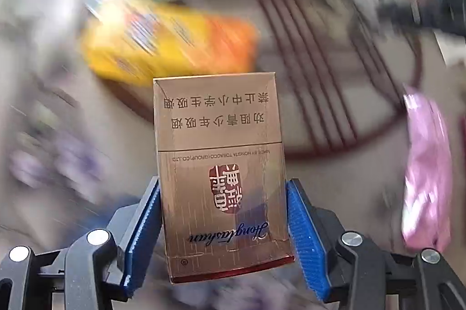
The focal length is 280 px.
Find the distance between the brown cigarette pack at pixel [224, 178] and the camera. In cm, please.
11.1 centimetres.
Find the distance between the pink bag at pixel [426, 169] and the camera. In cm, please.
20.7 centimetres.
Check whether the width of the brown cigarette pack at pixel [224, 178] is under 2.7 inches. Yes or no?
Yes.
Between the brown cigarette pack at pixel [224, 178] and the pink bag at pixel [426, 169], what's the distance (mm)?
211 millimetres.
